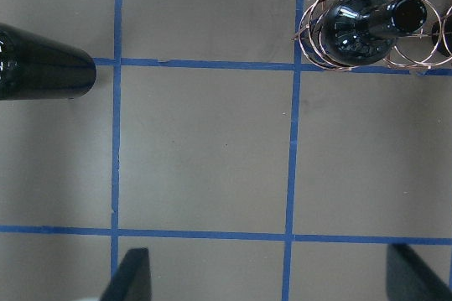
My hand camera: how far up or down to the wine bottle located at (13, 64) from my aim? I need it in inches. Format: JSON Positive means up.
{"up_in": 3.2}
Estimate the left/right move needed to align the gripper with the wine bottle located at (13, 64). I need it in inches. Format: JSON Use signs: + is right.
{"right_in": -8.0}
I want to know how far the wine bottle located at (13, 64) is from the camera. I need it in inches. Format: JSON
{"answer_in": 13.0}
